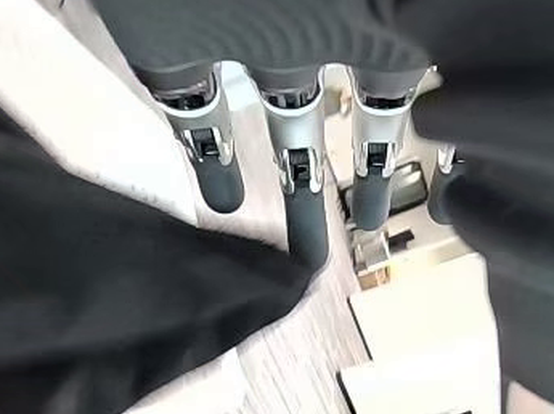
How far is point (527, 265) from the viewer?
6.3 centimetres

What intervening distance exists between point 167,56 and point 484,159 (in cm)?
6.1

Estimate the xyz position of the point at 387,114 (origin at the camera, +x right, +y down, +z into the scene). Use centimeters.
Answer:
(3.3, -2.7, 15.3)

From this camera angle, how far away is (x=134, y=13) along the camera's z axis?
3.64 inches

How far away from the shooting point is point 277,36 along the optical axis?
8.6 centimetres

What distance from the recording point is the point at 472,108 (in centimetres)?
6.2

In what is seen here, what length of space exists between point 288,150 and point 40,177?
12.6 cm

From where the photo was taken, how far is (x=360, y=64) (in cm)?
8.8

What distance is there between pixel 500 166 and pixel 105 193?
20.1cm

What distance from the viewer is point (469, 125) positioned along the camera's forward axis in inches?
2.48

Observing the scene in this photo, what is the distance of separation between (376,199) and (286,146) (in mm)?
36

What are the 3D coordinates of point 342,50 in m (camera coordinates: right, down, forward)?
(0.011, -0.024, 0.085)

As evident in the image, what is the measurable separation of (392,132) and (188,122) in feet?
0.200

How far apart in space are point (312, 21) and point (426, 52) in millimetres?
19

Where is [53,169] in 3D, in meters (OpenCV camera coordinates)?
(-0.094, -0.014, 0.244)

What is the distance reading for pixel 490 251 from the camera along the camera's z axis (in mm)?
68

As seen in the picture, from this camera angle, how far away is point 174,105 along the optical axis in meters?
0.129

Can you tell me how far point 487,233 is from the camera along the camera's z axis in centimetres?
6.8
